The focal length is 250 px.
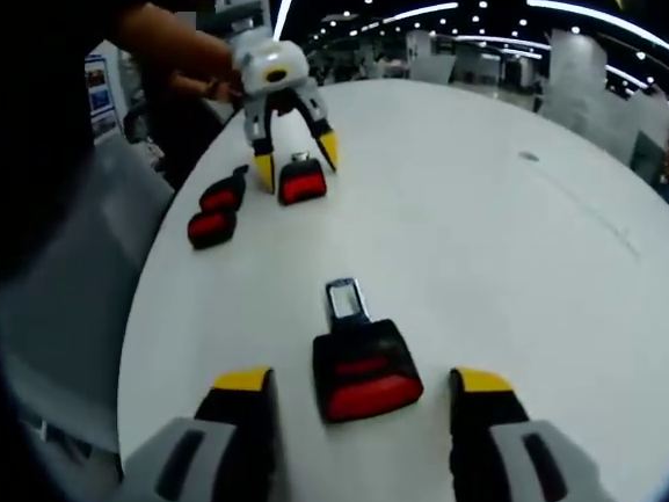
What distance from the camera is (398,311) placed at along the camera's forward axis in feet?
0.49

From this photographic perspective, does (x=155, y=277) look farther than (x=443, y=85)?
No

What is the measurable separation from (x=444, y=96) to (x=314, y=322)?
3.124 feet

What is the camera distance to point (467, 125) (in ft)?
1.39

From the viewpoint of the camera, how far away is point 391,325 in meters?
0.12

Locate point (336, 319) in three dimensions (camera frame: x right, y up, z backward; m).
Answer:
(0.001, -0.038, -0.135)

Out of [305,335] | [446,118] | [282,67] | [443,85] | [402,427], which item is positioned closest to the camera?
[402,427]

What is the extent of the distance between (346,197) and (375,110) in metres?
0.45

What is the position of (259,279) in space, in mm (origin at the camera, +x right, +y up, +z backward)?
(-61, -23, -190)

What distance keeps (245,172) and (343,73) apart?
5.39 m

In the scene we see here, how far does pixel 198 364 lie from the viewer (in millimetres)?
141

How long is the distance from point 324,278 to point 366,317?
0.06 m

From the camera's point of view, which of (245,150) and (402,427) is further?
(245,150)

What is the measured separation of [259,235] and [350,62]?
571.8 cm

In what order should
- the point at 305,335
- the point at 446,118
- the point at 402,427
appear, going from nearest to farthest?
1. the point at 402,427
2. the point at 305,335
3. the point at 446,118

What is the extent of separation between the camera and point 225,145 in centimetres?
56.1

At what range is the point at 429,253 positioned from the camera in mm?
181

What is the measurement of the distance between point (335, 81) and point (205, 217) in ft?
17.96

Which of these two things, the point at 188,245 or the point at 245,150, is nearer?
the point at 188,245

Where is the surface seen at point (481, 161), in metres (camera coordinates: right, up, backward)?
(0.208, 0.133, -0.290)

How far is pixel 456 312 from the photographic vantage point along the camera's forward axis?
0.14 m

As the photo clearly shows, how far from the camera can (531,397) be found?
0.283ft

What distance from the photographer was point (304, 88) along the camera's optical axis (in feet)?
0.82
